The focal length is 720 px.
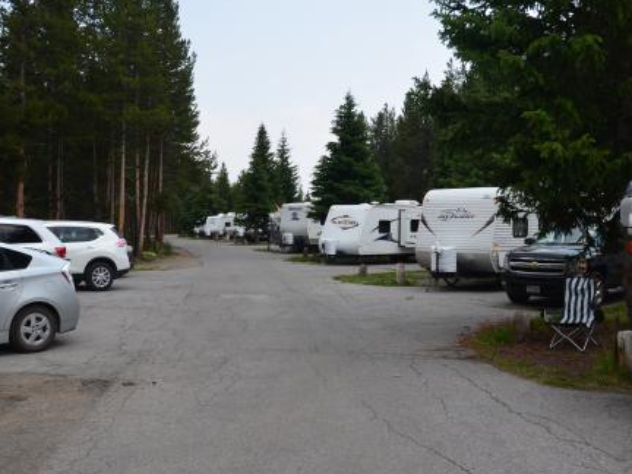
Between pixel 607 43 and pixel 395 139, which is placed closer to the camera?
pixel 607 43

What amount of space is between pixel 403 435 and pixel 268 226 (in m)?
52.7

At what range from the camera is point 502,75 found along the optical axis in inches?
403

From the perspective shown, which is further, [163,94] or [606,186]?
[163,94]

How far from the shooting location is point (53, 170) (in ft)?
122

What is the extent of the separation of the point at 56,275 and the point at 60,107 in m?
18.7

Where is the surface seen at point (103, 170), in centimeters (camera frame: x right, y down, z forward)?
(-1233, -387, 4212)

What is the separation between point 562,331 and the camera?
11.2 meters

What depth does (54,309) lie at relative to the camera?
10.4m

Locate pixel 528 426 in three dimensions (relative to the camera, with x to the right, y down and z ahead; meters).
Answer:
(1.90, 1.69, 6.38)

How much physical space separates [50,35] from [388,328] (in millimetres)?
20759

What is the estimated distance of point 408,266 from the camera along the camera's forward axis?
3113cm

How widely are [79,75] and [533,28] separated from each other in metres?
24.5

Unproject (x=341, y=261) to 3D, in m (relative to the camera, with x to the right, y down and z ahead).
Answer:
(1.29, 1.21, 35.95)

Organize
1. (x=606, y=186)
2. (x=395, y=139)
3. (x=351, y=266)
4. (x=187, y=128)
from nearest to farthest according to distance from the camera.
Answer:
(x=606, y=186) < (x=351, y=266) < (x=187, y=128) < (x=395, y=139)

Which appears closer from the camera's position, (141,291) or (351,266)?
(141,291)

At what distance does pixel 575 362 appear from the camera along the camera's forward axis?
930 centimetres

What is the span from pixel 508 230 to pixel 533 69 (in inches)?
432

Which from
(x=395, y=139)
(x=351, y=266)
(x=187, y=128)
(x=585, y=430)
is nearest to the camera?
(x=585, y=430)

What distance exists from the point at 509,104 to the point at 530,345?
11.9ft

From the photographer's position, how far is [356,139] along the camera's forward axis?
137 ft

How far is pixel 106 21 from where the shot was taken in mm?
33690

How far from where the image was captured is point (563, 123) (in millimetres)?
9266
